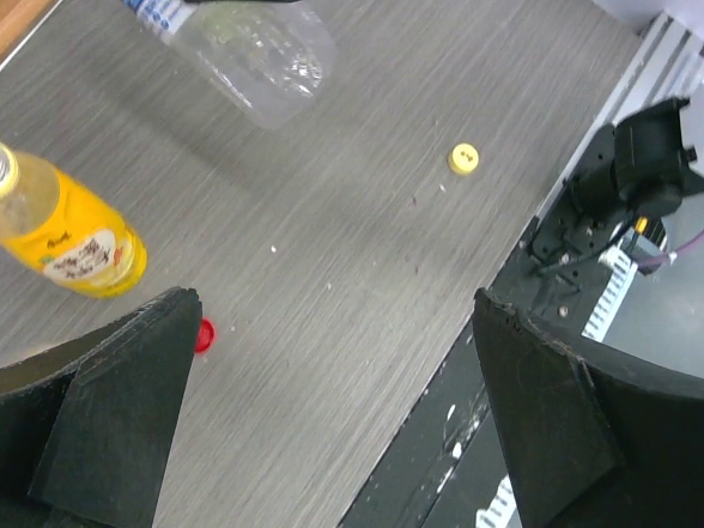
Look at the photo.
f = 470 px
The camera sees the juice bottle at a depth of 250 millimeters.
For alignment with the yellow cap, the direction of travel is right.
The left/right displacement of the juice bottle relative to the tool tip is 154 millimeters to the left.
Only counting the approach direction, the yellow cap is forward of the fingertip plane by 299 millimeters.
